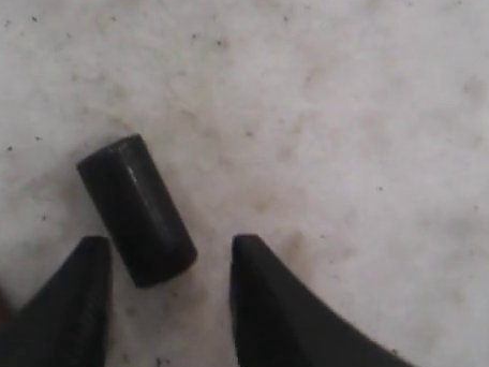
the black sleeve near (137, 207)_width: 1.7 cm
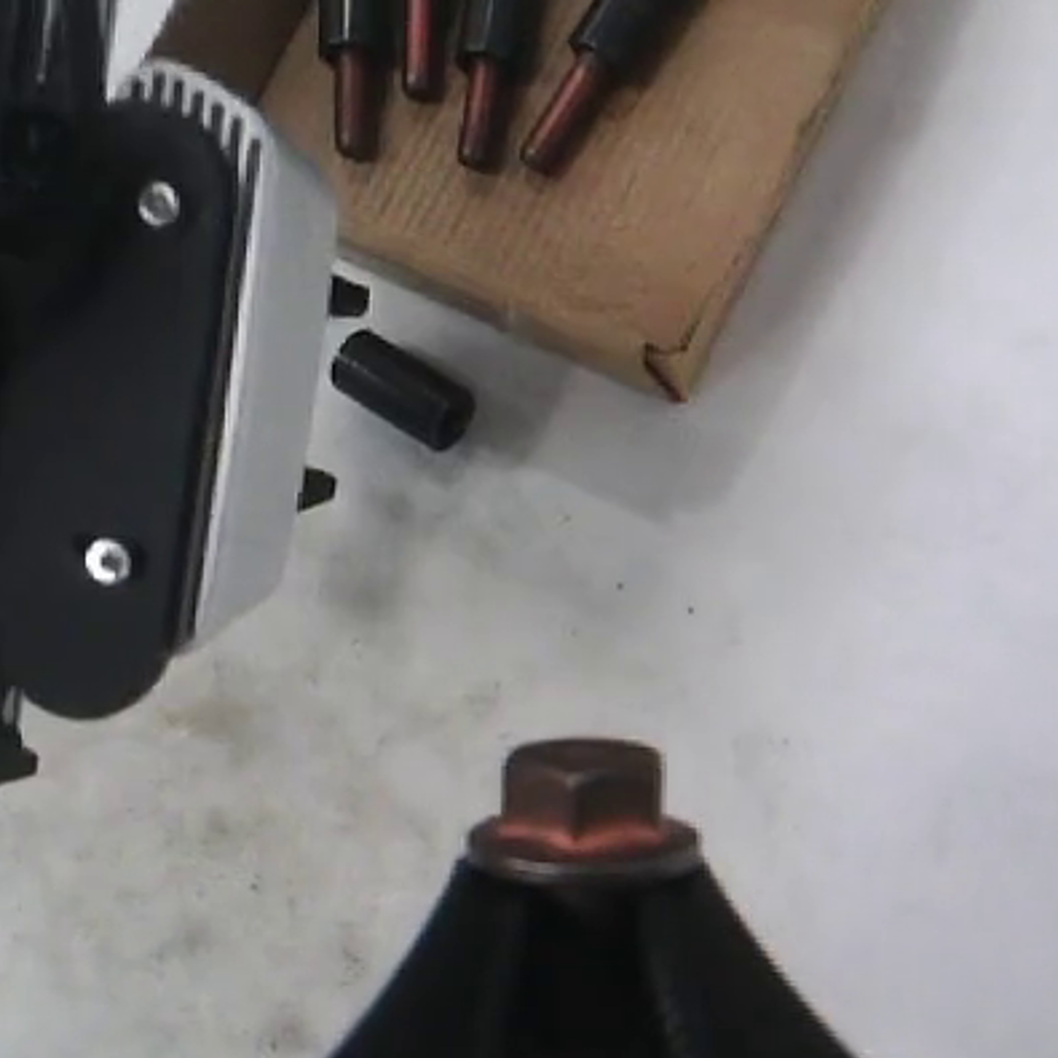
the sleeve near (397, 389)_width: 1.8 cm
